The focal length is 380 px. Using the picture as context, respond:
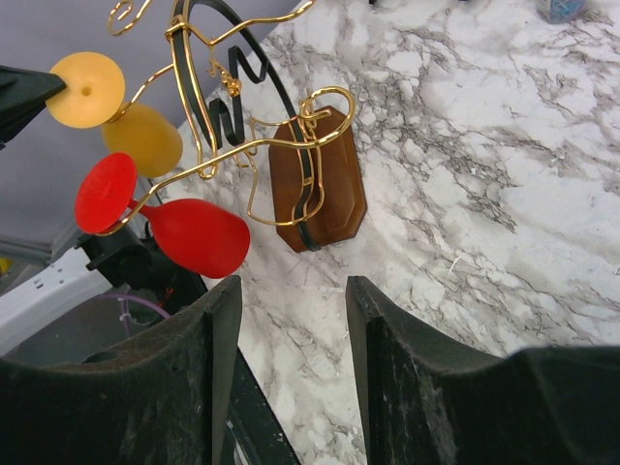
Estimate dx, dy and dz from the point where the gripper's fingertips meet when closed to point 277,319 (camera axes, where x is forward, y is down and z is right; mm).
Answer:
(385, 101, -41)

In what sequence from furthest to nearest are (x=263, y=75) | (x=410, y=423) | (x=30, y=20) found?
(x=30, y=20) > (x=263, y=75) > (x=410, y=423)

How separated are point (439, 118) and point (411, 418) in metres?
0.508

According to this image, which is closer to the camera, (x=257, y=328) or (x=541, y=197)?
(x=541, y=197)

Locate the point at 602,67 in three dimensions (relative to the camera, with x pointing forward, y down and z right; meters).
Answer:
(0.441, -0.195, 0.340)

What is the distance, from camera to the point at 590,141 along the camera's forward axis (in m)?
0.425

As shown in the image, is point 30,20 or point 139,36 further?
point 139,36

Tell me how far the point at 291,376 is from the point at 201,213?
249 mm

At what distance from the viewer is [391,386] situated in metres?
0.075

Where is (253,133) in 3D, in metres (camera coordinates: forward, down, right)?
(0.628, -0.166, -0.096)

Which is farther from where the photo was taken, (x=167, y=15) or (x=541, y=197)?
(x=167, y=15)

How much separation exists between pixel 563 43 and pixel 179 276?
63.0cm

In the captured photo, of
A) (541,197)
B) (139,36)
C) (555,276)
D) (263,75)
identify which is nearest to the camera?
(555,276)

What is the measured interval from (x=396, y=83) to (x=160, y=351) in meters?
0.557

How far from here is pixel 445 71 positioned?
52.5 centimetres

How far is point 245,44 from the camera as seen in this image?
71.4 cm

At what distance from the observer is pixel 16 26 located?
53.3cm

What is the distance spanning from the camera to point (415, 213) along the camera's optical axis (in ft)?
1.610

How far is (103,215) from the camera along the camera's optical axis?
319mm

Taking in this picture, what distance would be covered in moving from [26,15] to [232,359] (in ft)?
2.141

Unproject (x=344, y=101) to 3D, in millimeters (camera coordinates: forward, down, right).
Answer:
(585, -204, 50)

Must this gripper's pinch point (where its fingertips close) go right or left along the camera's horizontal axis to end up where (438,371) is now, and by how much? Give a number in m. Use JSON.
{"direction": "right", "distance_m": 0.024}

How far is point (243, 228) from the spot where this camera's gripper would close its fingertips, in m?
0.301

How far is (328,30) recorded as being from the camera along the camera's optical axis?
637 mm

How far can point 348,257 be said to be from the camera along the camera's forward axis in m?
0.514

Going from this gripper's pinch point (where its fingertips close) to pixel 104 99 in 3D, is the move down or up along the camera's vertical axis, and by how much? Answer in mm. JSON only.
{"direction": "up", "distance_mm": 145}

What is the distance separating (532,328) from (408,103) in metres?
0.331
